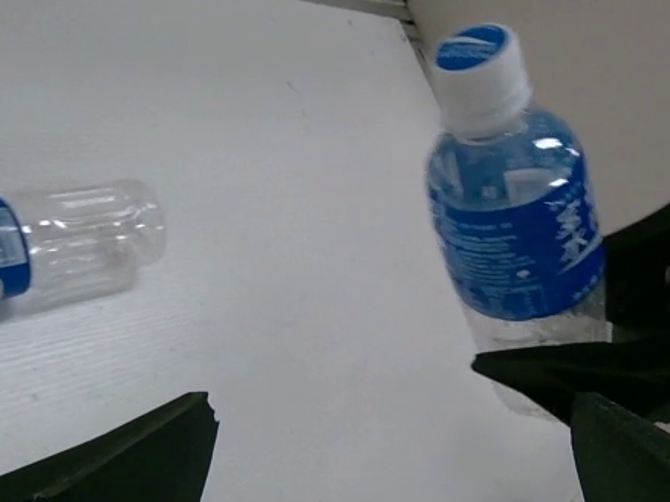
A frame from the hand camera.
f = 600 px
the bottle seen at 511,207 width estimate	6.1cm
